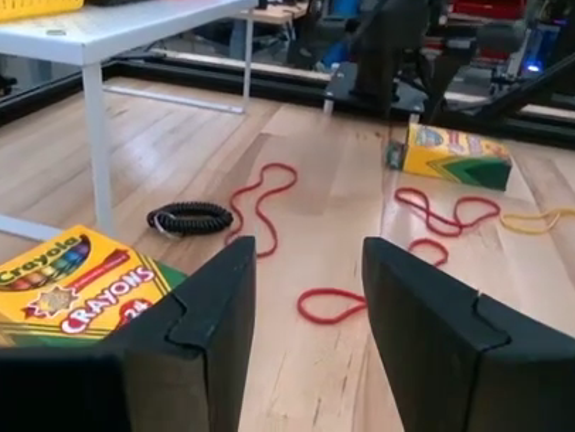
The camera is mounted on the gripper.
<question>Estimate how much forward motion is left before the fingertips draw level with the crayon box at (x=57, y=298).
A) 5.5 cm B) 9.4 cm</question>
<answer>B</answer>
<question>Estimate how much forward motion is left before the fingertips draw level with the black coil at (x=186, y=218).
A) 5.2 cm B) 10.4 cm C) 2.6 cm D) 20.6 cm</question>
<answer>D</answer>
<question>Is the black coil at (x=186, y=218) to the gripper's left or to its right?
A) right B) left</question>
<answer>B</answer>
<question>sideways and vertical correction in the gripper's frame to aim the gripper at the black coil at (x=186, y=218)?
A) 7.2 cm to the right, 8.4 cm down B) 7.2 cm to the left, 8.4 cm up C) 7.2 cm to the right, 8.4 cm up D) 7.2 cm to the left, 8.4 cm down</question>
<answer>D</answer>
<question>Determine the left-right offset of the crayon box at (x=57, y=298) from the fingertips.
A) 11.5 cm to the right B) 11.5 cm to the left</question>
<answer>B</answer>
